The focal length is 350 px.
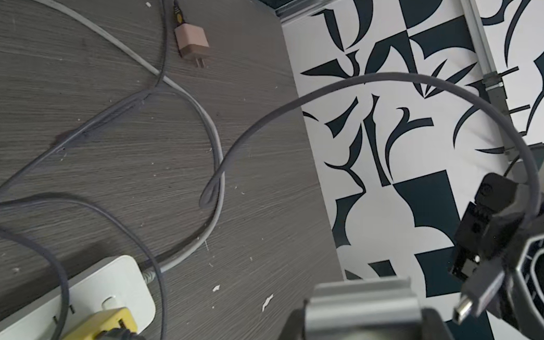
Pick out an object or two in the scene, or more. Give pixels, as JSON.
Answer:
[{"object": "dark grey cable", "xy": [389, 77]}]

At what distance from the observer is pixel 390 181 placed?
82.7 cm

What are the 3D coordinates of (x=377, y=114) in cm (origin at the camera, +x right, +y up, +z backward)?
(26.4, 13.1, -83.0)

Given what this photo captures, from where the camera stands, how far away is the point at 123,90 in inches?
18.86

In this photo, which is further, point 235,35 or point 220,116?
point 235,35

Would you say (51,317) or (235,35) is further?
(235,35)

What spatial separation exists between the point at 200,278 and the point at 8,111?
0.884ft

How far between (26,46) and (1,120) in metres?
0.078

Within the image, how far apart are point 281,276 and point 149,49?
1.335 ft

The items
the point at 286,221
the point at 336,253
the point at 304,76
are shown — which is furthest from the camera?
the point at 304,76

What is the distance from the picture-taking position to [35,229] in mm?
378

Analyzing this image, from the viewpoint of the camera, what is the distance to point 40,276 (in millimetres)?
373

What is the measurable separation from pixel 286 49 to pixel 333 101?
6.86 inches

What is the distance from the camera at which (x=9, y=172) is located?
37.1 cm

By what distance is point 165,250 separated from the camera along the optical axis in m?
0.480

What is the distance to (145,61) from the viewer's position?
1.687ft

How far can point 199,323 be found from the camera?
49.7 centimetres

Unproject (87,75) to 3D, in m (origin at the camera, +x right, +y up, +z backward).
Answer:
(-0.199, 0.103, -0.446)
